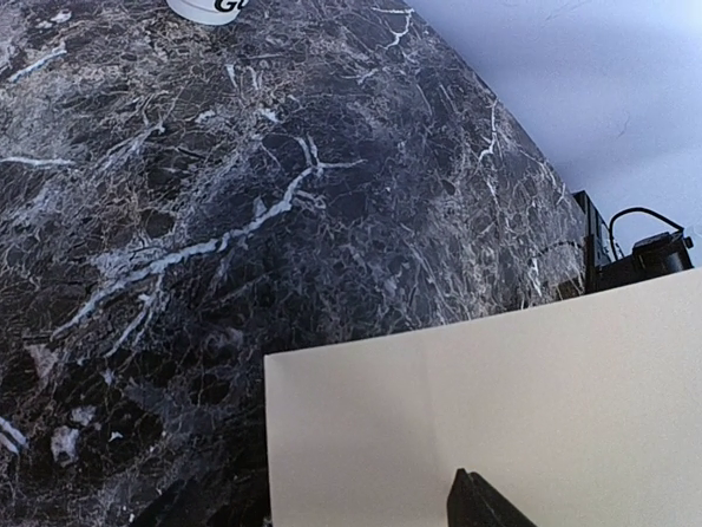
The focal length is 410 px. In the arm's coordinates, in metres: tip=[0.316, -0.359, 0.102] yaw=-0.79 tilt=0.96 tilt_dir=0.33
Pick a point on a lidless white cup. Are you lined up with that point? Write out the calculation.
Lidless white cup: pixel (227, 14)
Spot straight below the gripper: (219, 477)
Error right in the image ≈ -0.036 m
Error up in the image ≈ 0.298 m
Image right, in the arm's axes = (cos(yaw), sin(yaw)) = (cos(-0.79), sin(-0.79)) = (0.704, -0.710)
Image up, in the arm's axes = (-sin(yaw), cos(yaw)) = (0.710, 0.704)
Move = error right · image right + error up · image up = -0.036 · (0.704, -0.710) + 0.298 · (0.710, 0.704) = (0.186, 0.235) m
Target = tip + move = (0.316, -0.359) + (0.186, 0.235) = (0.502, -0.124) m
Length of the move = √(0.186² + 0.235²) = 0.300 m
Lined up (within 0.02 m)? 0.300 ≥ 0.02, so no
